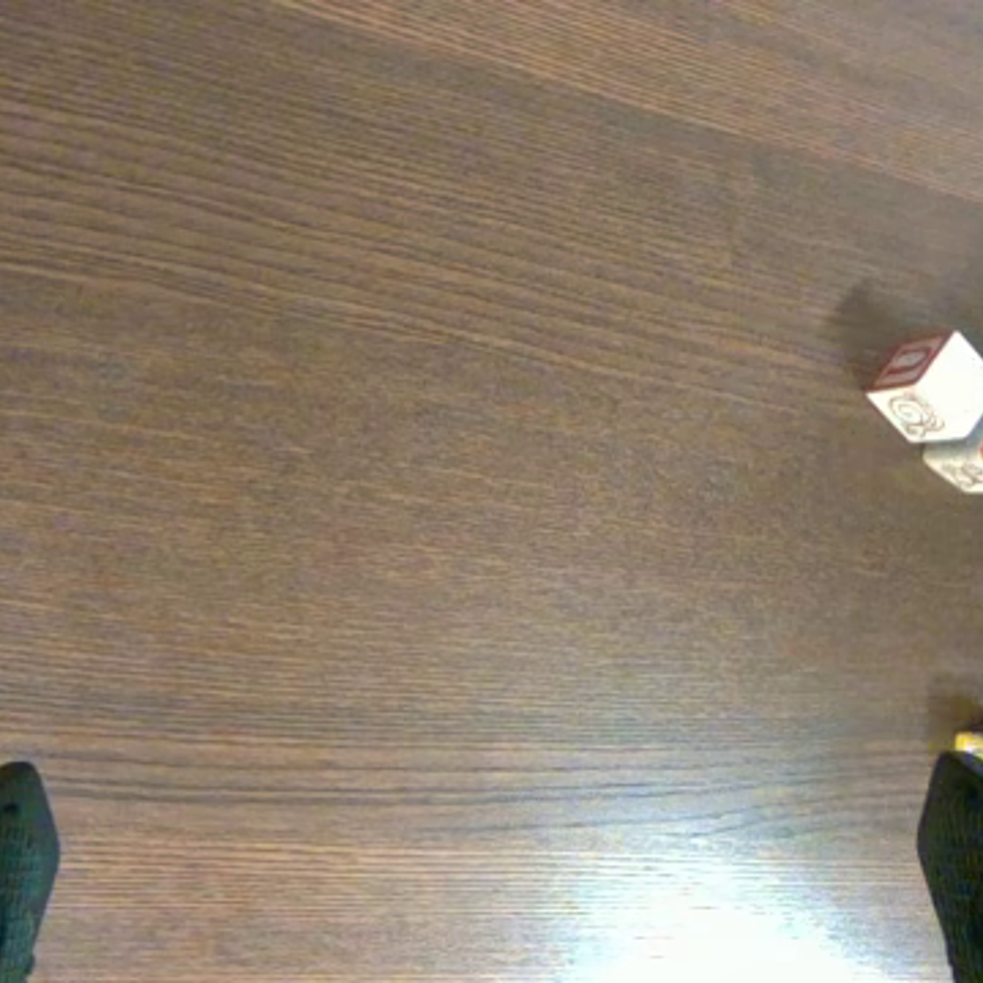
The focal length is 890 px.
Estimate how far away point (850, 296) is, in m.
0.362
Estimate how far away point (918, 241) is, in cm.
37.2
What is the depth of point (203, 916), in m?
0.288
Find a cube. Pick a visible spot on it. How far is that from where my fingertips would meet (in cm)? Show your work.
Where the fingertips would meet: pixel (484, 807), depth ≈ 9.5 cm
Cube: pixel (937, 383), depth ≈ 33.7 cm
Forward = object depth − fingertip depth = 33.7 − 9.5 = 24.2 cm
Right of the fingertips ≈ 17.1 cm
Down from the fingertips ≈ -7.6 cm
Distance = √(forward² + right² + down²) = √(24.2² + 17.1² + (-7.6)²) = 30.6 cm
